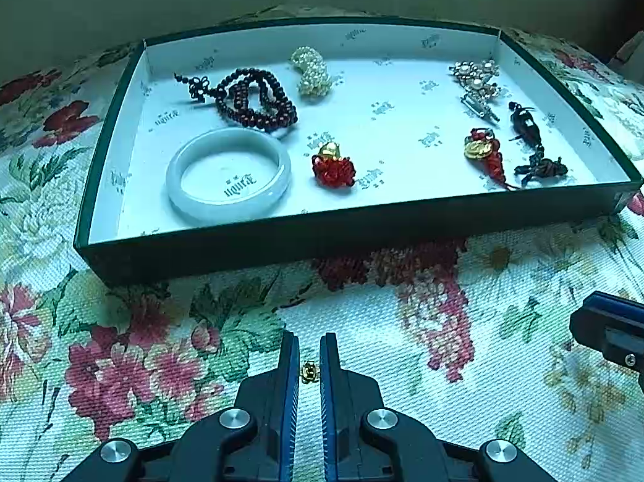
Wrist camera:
The brooch, as compared with the green tray at x=353, y=236, is found further to the right in the image.
depth from camera, the floral cloth at x=1, y=347 vs the brooch: closer
Which way the red knot charm moves to reach the floral cloth at x=1, y=347, left or right in the image: left.
toward the dark pendant, the camera-relative depth direction for the floral cloth at x=1, y=347: farther
